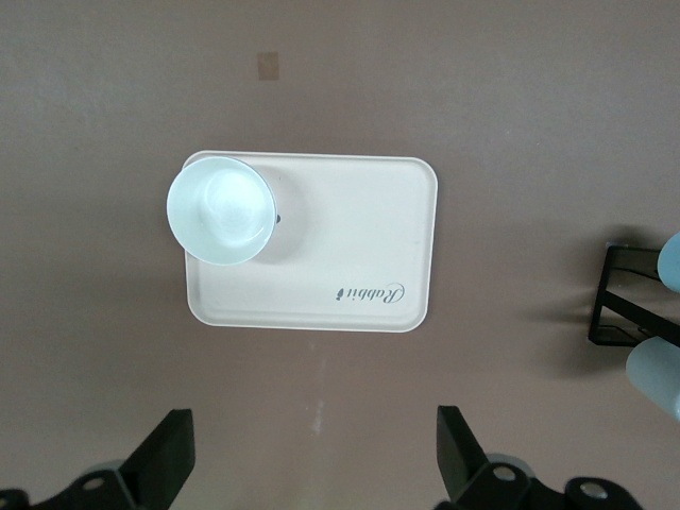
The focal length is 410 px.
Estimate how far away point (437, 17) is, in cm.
45.2
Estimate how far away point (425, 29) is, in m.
0.455
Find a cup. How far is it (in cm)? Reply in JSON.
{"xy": [220, 202], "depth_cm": 48.9}
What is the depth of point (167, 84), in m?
0.472
